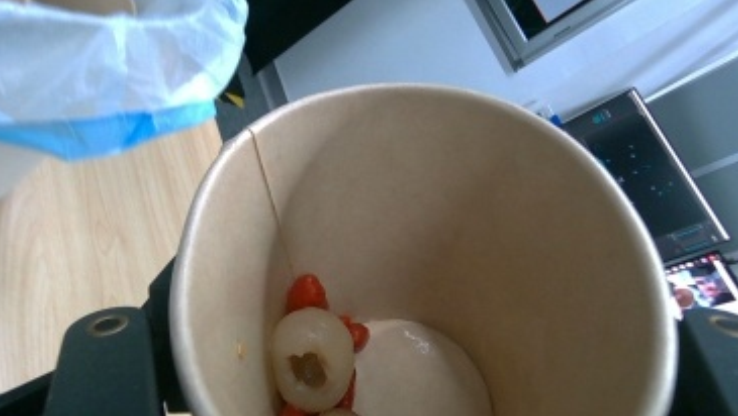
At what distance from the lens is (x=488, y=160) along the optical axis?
0.097 metres

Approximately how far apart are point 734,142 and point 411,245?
2146mm

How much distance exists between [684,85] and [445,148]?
2171 millimetres

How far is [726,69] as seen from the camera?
68.81 inches

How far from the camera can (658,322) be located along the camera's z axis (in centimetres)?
6.6

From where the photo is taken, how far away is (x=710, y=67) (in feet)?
5.722

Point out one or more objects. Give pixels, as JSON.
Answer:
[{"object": "cup", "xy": [490, 229]}]

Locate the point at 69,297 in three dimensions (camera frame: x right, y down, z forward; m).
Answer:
(-0.239, 0.072, 0.339)

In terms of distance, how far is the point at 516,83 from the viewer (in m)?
1.396

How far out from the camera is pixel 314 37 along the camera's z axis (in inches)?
70.05

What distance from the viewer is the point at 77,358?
2.32 inches

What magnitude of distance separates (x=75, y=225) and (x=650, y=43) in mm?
1510

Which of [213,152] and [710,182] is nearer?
[213,152]

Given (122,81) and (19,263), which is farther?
(19,263)

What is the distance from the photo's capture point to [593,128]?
1.674 meters

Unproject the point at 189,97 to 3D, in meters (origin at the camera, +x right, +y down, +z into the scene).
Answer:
(-0.093, -0.057, 0.222)

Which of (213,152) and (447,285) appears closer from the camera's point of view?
(447,285)
